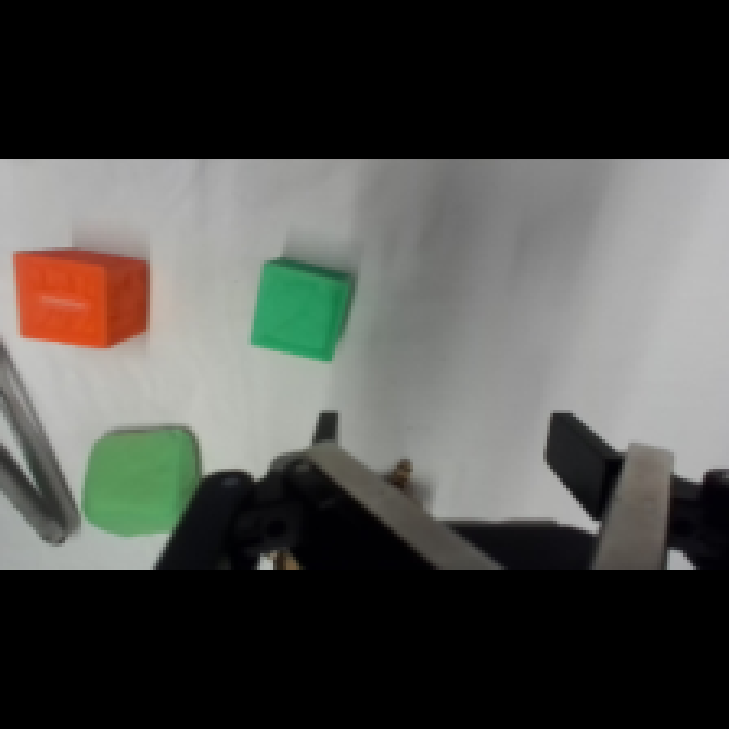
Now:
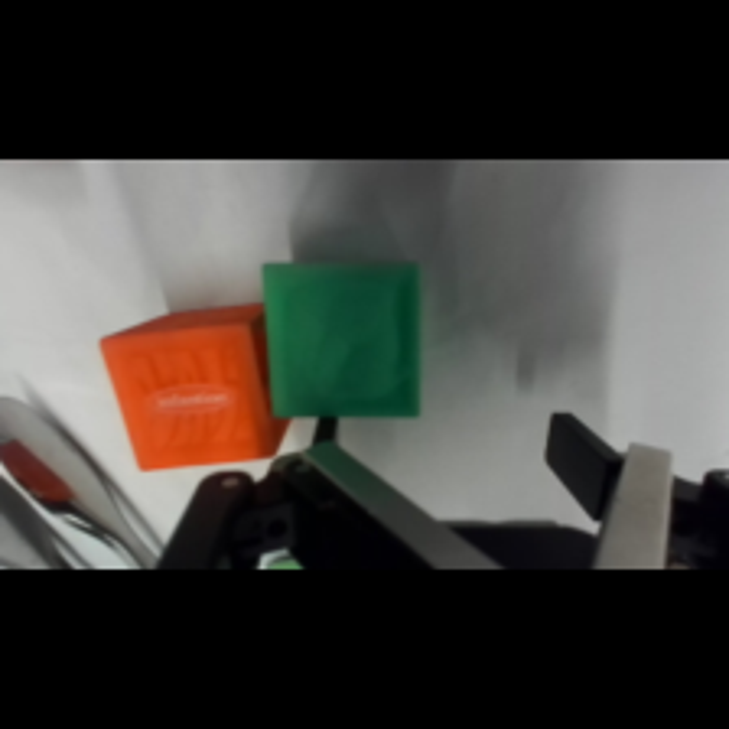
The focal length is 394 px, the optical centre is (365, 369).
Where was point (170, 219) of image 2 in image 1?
[85, 190]
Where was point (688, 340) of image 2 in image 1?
[390, 352]
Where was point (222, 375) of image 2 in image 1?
[84, 292]
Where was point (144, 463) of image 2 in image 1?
[24, 332]
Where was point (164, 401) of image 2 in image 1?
[45, 298]
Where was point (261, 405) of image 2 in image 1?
[105, 315]
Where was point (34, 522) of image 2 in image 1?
out of view
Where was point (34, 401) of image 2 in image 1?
out of view
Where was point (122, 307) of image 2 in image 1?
[39, 235]
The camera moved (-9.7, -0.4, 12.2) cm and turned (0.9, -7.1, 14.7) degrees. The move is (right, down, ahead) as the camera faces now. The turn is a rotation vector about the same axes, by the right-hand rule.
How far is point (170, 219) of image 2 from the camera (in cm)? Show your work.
In image 1: (85, 190)
Lens distortion: small
Corrected for the turn = (85, 190) rotated by (-0.9, 7.1, -14.7) degrees = (122, 275)
Shift in y = 275 - 219 = 56 px
Pixels from centre = 275 - 369 = -94 px
Depth = (focal length × move down - pixels from centre × move ahead) / shift = (394 × (-0.4) - (-94) × 12.2) / 56 = (-157.6 - (-1146.8)) / 56 = 989.2 / 56 = 17.7 cm
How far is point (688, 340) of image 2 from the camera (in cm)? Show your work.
In image 1: (390, 352)
Lens distortion: small
Corrected for the turn = (390, 352) rotated by (-0.9, 7.1, -14.7) degrees = (435, 346)
Shift in x = 435 - 688 = -253 px
Pixels from centre = 435 - 365 = 70 px
Depth = (focal length × move right - pixels from centre × move ahead) / shift = (394 × (-9.7) - 70 × 12.2) / (-253) = (-3821.8 - 854) / (-253) = -4675.8 / (-253) = 18.5 cm
